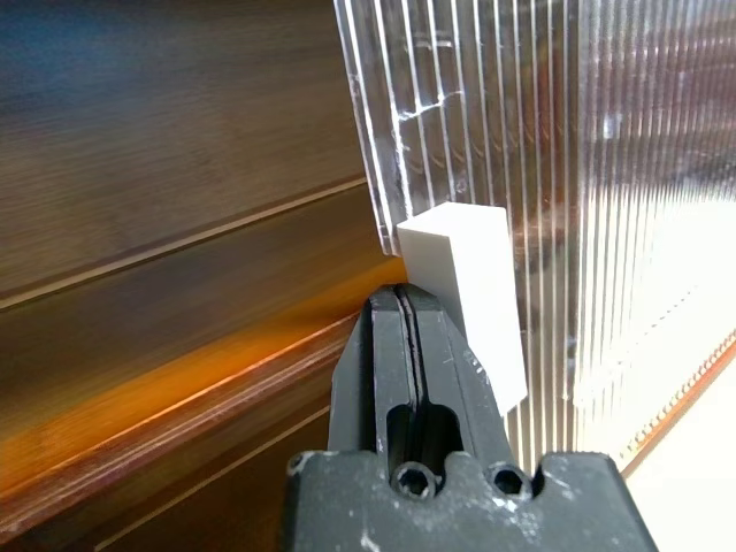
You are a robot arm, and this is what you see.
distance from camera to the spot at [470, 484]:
59 mm
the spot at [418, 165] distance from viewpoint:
111 mm
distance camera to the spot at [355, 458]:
60 mm
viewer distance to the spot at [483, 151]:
120 mm
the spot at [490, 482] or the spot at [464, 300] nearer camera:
the spot at [490, 482]
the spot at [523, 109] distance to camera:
128 mm
